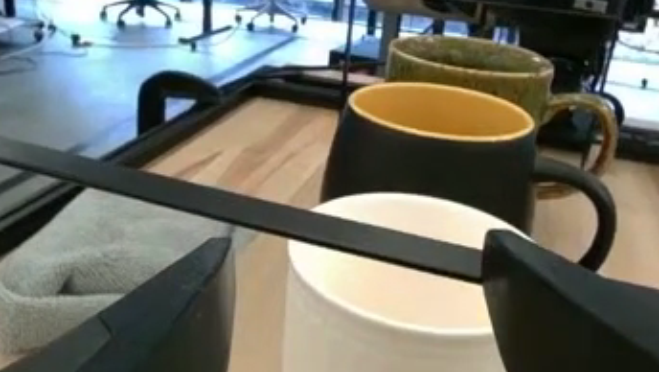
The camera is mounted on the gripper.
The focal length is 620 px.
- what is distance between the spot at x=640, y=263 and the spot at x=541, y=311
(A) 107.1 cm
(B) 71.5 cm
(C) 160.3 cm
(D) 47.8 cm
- (D)
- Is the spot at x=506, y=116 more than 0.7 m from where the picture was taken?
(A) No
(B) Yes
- (A)
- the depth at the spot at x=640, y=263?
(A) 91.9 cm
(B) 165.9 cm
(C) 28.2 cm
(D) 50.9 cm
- (D)
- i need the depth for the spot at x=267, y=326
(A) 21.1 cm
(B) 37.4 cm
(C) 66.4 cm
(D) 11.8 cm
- (B)
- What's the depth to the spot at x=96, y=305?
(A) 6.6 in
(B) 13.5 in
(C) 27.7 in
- (B)
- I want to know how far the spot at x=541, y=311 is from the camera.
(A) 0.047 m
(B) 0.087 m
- (B)
